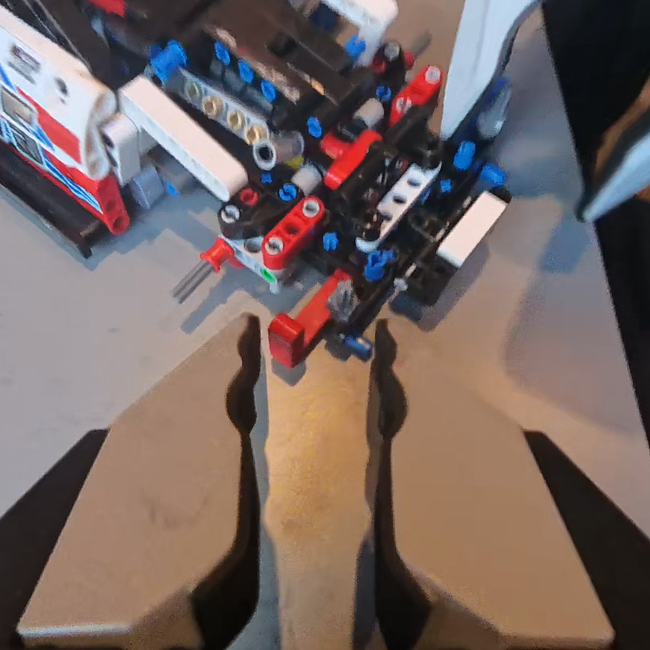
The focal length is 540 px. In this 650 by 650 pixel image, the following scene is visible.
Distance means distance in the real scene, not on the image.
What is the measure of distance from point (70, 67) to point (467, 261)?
0.421 ft

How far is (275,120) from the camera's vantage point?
14.6cm

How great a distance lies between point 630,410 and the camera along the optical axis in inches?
6.50

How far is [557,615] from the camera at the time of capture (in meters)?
0.062

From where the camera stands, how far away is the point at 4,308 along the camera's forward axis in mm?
169

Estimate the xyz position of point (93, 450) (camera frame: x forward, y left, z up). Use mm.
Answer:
(87, 39, -21)

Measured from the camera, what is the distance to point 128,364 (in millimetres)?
164

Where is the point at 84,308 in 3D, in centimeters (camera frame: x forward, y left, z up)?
(17.1, 7.7, 0.4)

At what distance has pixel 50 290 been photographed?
17.3cm

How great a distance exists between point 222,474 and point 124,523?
0.63 inches

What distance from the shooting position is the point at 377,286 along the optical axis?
0.160 m

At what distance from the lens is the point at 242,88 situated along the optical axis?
0.505 ft

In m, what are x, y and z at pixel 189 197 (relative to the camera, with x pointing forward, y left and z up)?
(0.190, 0.048, 0.043)

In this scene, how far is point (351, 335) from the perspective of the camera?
158 mm
